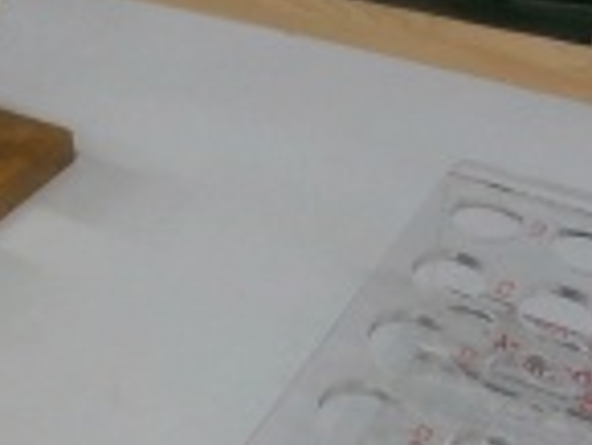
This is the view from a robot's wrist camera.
the point at (34, 410) or the point at (10, 10) nearer to camera
Tell me briefly.
The point at (34, 410), it seems.
Depth of the point at (308, 230) from the viewer? Round it. Answer in a sentence.
I'd say 33 cm.
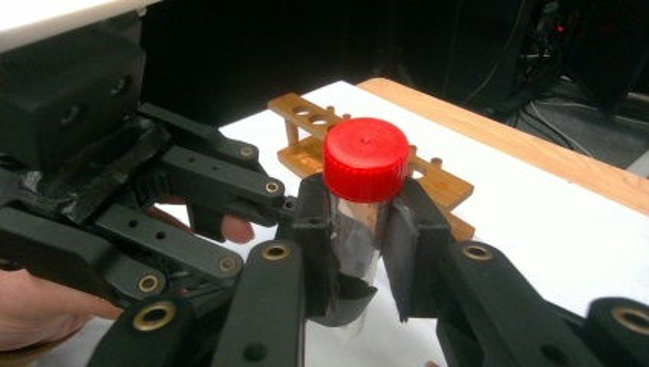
the point at (103, 297) or the point at (475, 133) nearer to camera
Tell me briefly.
The point at (103, 297), it seems.
Depth of the point at (472, 175) from the viewer? Round it. Answer in a sentence.
I'd say 39 cm.
